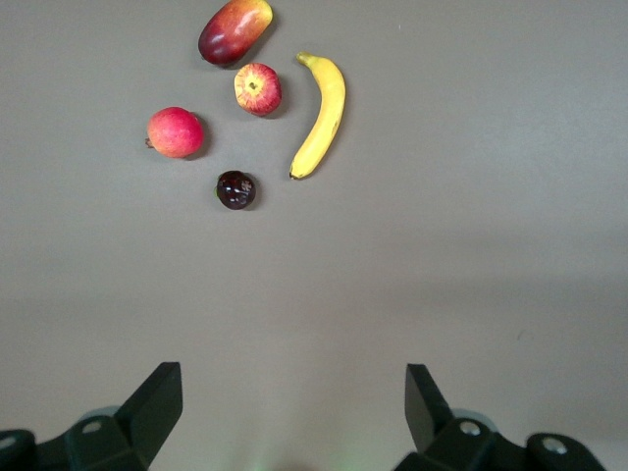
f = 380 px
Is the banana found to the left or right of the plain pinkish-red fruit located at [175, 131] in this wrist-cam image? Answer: right
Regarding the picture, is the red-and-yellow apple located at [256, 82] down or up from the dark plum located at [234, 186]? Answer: up
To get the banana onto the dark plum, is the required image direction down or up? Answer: down
